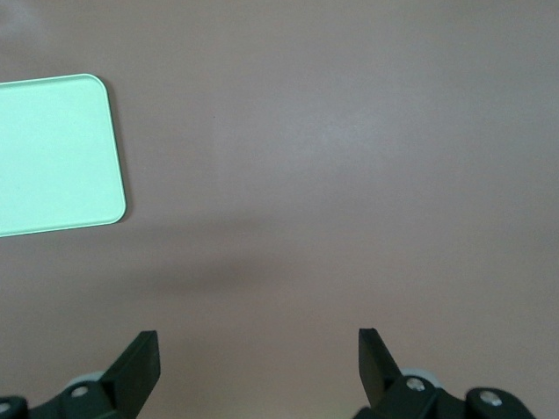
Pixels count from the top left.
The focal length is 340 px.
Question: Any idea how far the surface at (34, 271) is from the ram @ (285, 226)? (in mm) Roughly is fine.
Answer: I'd need a view that shows the ram, and this one doesn't.

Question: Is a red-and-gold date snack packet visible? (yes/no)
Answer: no

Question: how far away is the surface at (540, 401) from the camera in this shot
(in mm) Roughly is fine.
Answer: about 673 mm

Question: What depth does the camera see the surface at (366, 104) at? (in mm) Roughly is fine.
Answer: about 607 mm

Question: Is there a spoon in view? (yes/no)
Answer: no

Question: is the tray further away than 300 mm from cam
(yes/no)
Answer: yes

